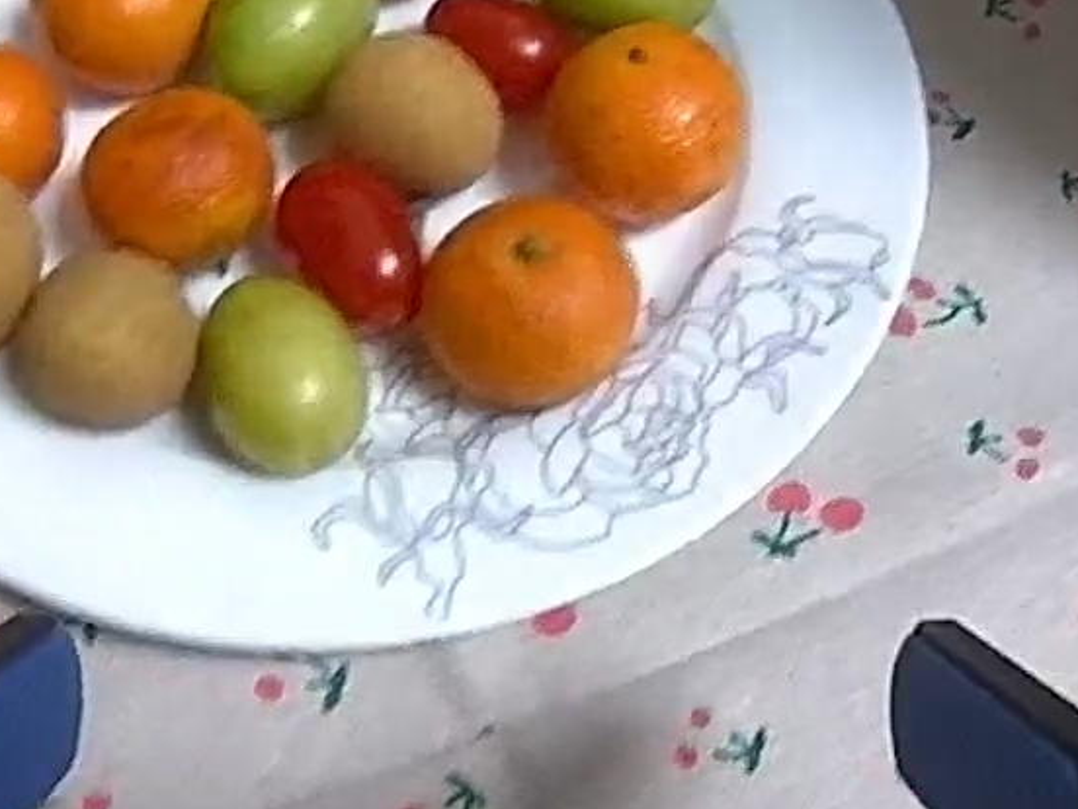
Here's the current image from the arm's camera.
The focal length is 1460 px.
Measured in real life, the narrower of the orange near 530,299 and the white plate near 465,520 is the orange.
Since the white plate near 465,520 won't move, the kiwi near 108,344 must go to the right in the image to meet it.
In the camera's frame, moving the orange near 530,299 to where the white plate near 465,520 is takes 1cm to the left, 3cm down and 0cm back.
Vertical direction of the kiwi from the white plate near 465,520 in the frame: up
